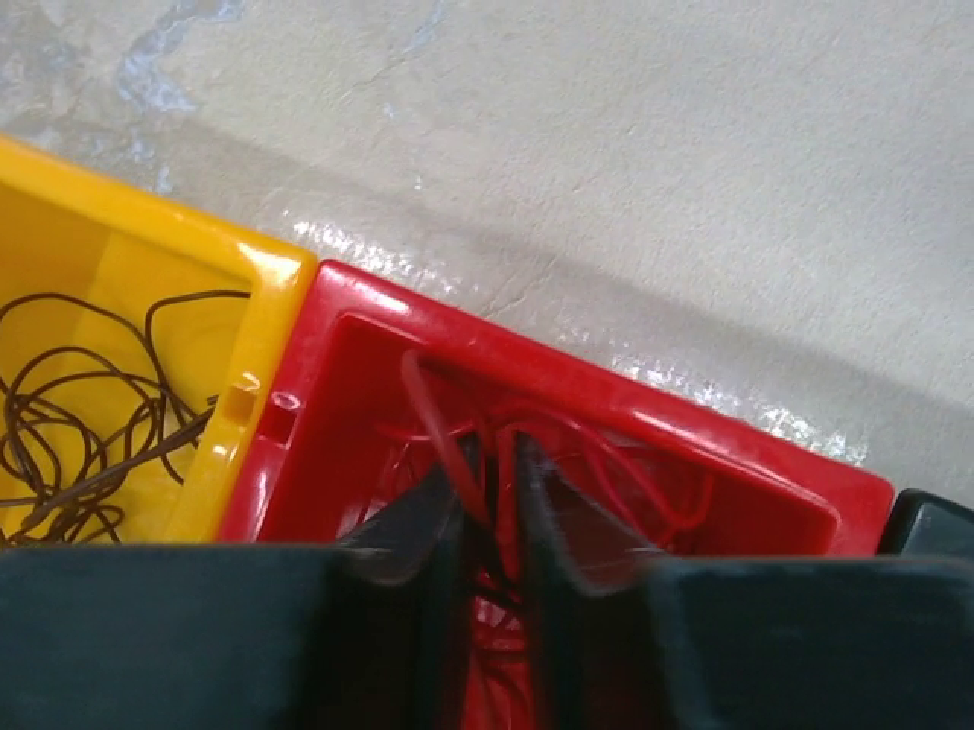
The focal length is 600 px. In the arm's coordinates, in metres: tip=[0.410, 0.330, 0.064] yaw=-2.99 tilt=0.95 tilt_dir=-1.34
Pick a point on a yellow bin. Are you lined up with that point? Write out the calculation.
Yellow bin: at (49, 227)
Spot straight below the gripper: (493, 446)
Offset right in the picture ~ -0.139 m
Offset up in the picture ~ 0.066 m
Picture right, in the arm's axes = (cos(yaw), sin(yaw)) = (cos(-2.99), sin(-2.99)) = (-0.989, -0.151)
Picture up, in the arm's axes = (-sin(yaw), cos(yaw)) = (0.151, -0.989)
Move = offset right * picture right + offset up * picture up = -0.139 * (-0.989, -0.151) + 0.066 * (0.151, -0.989) = (0.147, -0.044) m
Goal = tip + move = (0.410, 0.330) + (0.147, -0.044) = (0.557, 0.286) m
Length of the move = sqrt(0.147**2 + (-0.044)**2) = 0.153 m
Lined up (within 0.02 m)? 0.153 >= 0.02, so no
